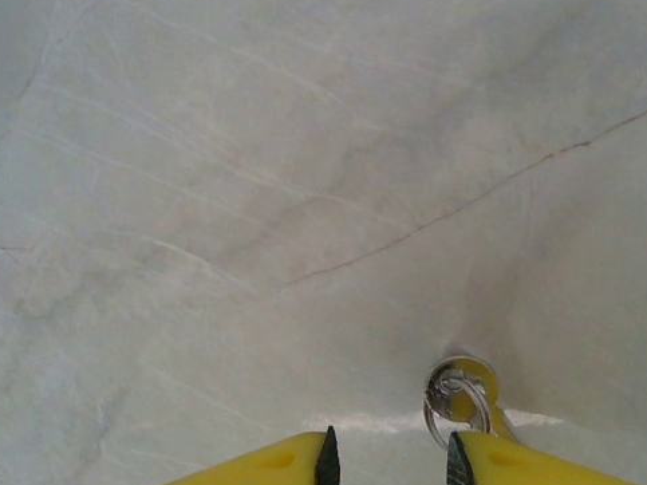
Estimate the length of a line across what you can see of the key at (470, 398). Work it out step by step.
Physical size ≈ 1.5 cm
Edges: (424, 402), (497, 396)
Size in the image = √((497 − 424)² + (402 − 396)²) = 73 px
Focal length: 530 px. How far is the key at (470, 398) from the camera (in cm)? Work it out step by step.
Depth = focal length × physical size ÷ size in the image = 530 × 1.5 ÷ 73 = 10.9 cm
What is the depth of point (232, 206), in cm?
10.6
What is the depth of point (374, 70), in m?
0.09
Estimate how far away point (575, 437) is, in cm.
9.9
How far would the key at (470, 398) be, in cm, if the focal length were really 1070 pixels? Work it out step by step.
Depth = focal length × physical size ÷ size in the image = 1070 × 1.5 ÷ 73 = 22.0 cm
